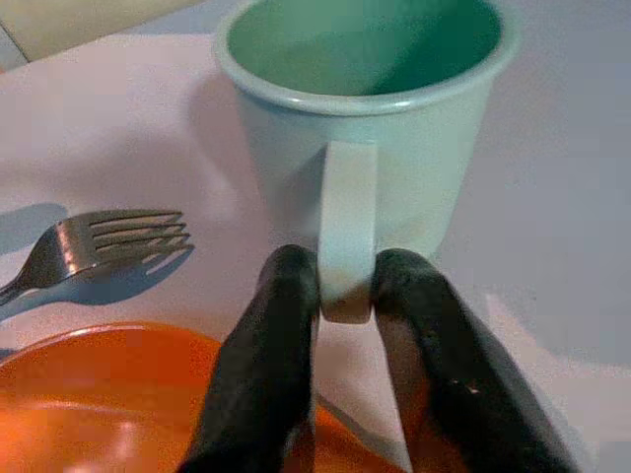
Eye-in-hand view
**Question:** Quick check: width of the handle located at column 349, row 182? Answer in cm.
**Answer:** 1.1 cm

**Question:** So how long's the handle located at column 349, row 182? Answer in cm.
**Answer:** 4.3 cm

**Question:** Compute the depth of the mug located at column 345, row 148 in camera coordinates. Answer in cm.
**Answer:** 9.8 cm

